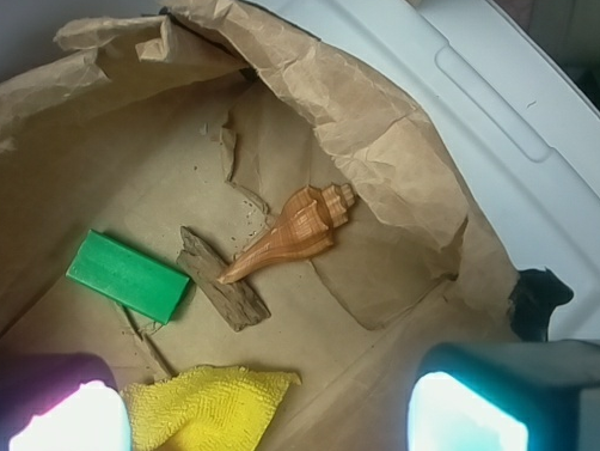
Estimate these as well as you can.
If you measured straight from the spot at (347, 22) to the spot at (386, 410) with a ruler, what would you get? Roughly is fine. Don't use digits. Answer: twenty-two centimetres
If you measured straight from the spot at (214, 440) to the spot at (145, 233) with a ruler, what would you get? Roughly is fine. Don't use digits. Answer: twelve centimetres
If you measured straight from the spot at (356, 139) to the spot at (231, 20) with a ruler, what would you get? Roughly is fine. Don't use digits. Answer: five centimetres
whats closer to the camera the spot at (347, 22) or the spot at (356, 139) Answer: the spot at (356, 139)
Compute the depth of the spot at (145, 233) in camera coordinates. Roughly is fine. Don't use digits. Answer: twenty-two centimetres
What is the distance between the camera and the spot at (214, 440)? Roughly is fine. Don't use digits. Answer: nineteen centimetres
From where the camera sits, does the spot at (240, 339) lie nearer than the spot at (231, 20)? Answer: no
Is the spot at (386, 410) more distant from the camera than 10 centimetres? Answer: yes
